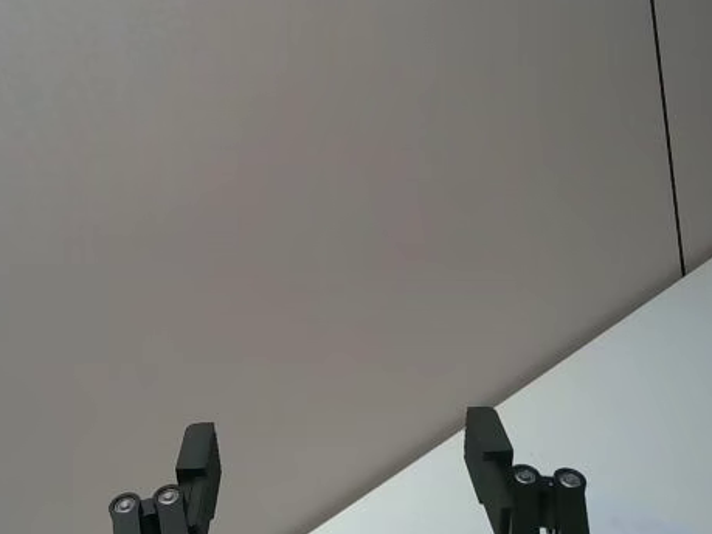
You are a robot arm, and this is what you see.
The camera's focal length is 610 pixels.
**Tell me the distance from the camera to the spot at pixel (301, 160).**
~294 millimeters

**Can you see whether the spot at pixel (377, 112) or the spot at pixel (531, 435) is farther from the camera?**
the spot at pixel (531, 435)

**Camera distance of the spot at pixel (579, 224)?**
~420 millimeters

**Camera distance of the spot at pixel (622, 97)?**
~410 millimeters

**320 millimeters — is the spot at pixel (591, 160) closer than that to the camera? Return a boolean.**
false

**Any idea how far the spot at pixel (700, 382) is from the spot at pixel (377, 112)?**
~261 millimeters

